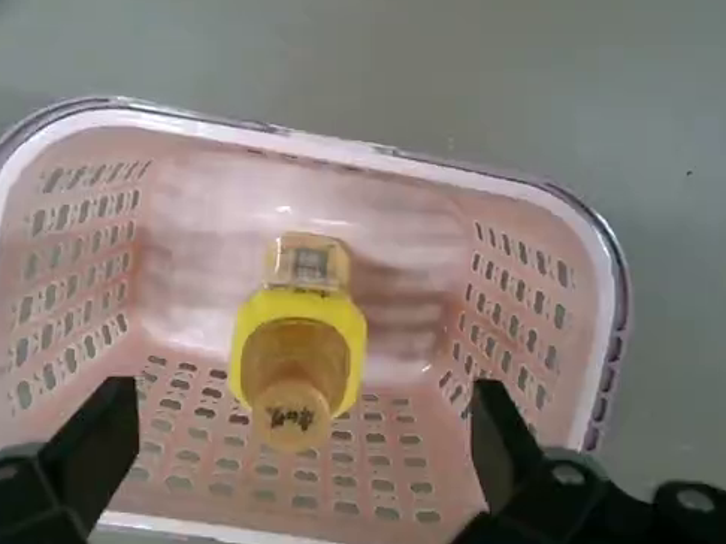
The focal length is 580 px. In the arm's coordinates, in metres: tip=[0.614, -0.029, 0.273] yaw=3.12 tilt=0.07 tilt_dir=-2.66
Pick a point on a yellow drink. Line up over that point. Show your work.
Yellow drink: pixel (299, 348)
Spot straight below the gripper: (309, 279)
Error right in the image ≈ -0.004 m
Error up in the image ≈ -0.018 m
Image right, in the arm's axes = (cos(yaw), sin(yaw)) = (cos(3.12), sin(3.12)) = (-1.000, 0.022)
Image up, in the arm's axes = (-sin(yaw), cos(yaw)) = (-0.022, -1.000)
Move = error right × image right + error up × image up = -0.004 × (-1.000, 0.022) + (-0.018) × (-0.022, -1.000) = (0.004, 0.018) m
Target = tip + move = (0.614, -0.029) + (0.004, 0.018) = (0.618, -0.011) m
Distance to move = √(0.004² + 0.018²) = 0.018 m
Lined up to begin with (within 0.02 m)? 0.018 < 0.02, so yes
